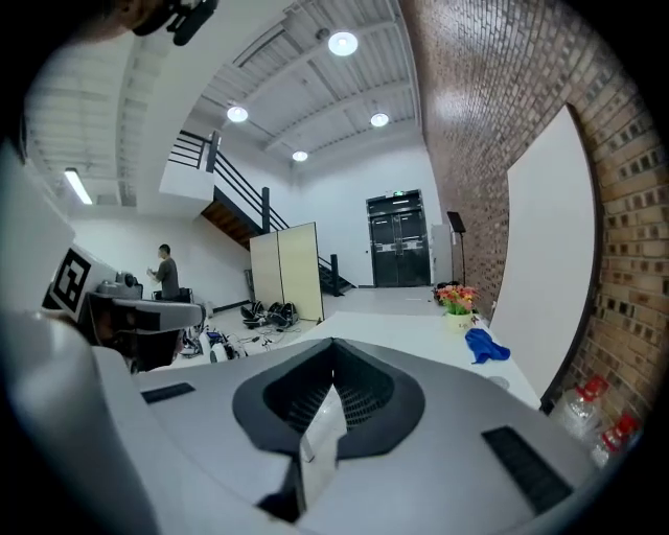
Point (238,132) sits 3898 mm from the camera.
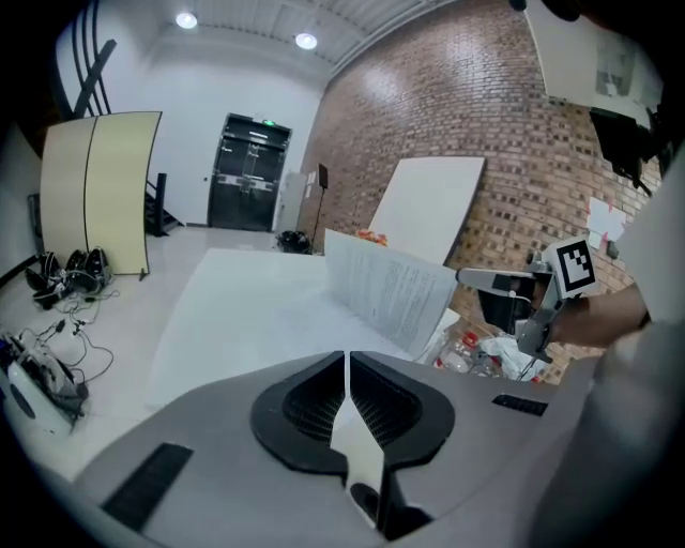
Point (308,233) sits 3567 mm from the camera.
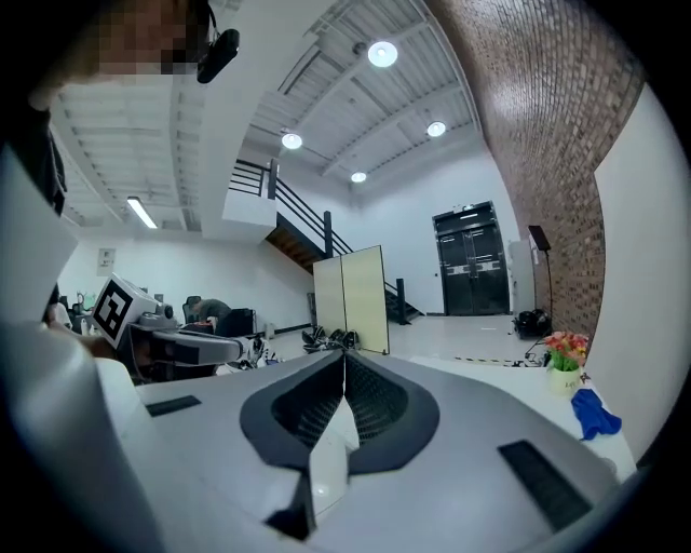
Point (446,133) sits 4089 mm from the camera.
